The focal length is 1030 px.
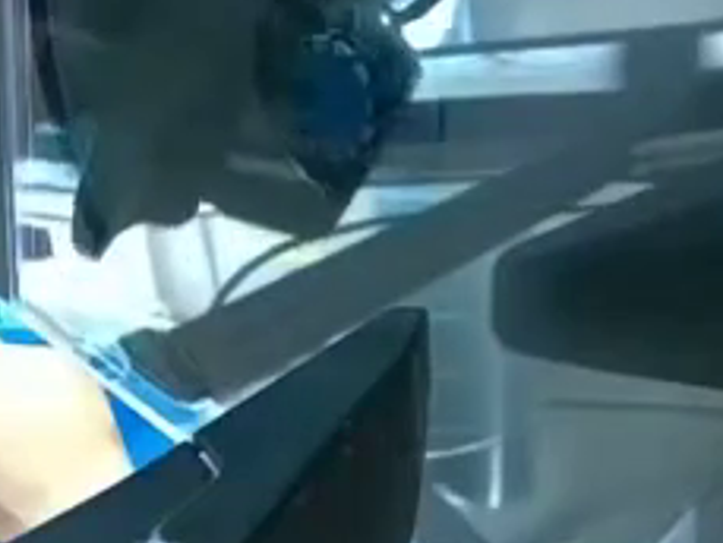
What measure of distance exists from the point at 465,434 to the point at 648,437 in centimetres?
2.4

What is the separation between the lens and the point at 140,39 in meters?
0.148

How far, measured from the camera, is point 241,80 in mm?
138

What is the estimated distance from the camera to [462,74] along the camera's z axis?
0.379 feet

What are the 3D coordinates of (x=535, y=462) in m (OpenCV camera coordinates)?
(0.021, 0.022, 0.121)

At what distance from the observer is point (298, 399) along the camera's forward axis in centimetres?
8.4

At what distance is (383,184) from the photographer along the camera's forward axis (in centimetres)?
12.7

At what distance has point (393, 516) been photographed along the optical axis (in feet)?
0.292

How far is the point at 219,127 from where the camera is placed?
0.468 ft

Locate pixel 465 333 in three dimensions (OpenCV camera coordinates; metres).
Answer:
(0.013, 0.007, 0.124)

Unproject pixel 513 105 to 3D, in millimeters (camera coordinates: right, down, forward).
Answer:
(17, -18, 112)

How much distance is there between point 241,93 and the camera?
139 mm

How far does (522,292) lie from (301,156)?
0.036 meters

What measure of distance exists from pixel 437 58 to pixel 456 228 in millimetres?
20

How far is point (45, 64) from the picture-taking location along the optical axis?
0.529 feet

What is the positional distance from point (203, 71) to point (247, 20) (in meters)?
0.011

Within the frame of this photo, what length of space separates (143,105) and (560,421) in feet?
0.245

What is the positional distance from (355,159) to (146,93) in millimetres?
38
